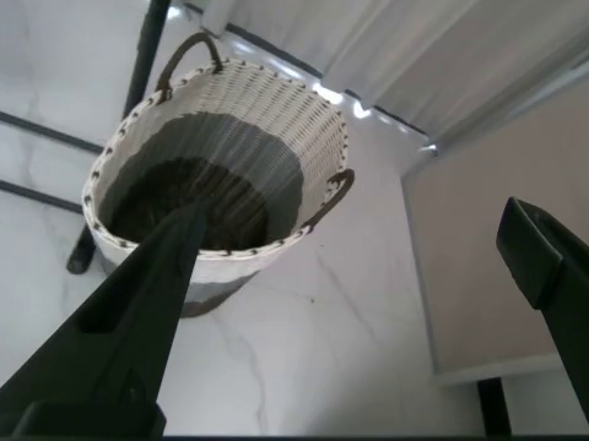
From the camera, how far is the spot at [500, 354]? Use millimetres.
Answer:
1094
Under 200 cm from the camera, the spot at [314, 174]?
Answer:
yes
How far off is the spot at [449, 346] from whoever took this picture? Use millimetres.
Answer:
1232
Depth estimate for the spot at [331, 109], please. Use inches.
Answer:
32.7
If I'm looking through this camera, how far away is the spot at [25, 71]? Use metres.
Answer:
0.984
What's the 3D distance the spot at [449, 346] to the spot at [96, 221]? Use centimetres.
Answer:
111.0
